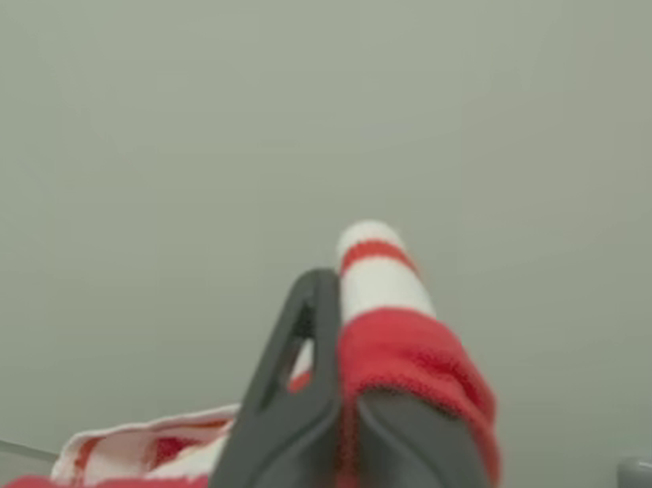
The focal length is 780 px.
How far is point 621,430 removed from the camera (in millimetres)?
599

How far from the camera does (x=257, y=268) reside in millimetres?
702

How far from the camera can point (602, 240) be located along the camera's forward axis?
542mm

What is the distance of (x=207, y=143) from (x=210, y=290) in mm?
150

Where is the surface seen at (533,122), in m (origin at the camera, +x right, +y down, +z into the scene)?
(0.143, -0.084, 0.530)

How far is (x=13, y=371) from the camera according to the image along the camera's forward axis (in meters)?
0.957

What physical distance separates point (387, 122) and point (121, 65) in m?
0.247

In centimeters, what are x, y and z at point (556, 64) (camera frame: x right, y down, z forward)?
(15.2, -11.9, 50.7)

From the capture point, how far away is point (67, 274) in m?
0.831

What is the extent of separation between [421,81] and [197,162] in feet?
0.736

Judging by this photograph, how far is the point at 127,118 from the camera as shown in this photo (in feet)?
2.280

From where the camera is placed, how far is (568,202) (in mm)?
542

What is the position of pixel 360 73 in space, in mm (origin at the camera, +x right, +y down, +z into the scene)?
(26, -127, 574)

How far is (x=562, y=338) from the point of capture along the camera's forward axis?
58.9cm

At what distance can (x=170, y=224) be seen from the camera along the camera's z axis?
28.60 inches
